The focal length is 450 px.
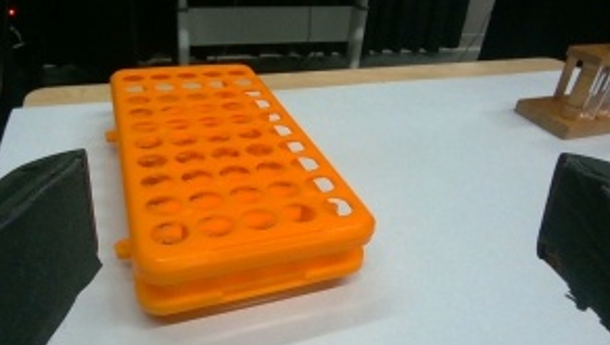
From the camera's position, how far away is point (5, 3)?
1201mm

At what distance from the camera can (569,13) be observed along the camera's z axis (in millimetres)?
1392

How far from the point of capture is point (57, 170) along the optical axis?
75 mm

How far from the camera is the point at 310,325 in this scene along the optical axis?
9.47 inches

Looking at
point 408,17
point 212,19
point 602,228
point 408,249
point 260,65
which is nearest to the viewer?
point 602,228

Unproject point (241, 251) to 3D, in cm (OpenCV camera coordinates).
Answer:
(-3.1, 3.8, 21.6)

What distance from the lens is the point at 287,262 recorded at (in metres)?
0.234

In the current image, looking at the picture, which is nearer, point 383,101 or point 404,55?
point 383,101

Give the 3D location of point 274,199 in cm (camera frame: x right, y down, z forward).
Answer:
(-1.7, 1.5, 24.9)

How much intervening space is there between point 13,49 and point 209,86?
4.423 ft

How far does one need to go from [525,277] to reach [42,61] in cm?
208.1

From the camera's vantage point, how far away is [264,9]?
5.933 feet

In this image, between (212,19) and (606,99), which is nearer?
(606,99)

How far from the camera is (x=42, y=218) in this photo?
0.070 metres

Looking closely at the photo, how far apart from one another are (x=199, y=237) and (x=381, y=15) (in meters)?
2.483

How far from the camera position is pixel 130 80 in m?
0.371

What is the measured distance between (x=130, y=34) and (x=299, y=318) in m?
1.581

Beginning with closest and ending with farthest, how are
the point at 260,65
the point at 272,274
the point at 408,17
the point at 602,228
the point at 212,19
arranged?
the point at 602,228
the point at 272,274
the point at 212,19
the point at 260,65
the point at 408,17

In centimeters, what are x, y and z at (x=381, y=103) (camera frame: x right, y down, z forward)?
(8.2, -7.5, 49.8)

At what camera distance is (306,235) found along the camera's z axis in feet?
0.751

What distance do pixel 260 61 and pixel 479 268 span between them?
212.6 cm

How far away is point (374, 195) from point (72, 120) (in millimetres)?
276

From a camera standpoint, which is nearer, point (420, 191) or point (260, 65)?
point (420, 191)
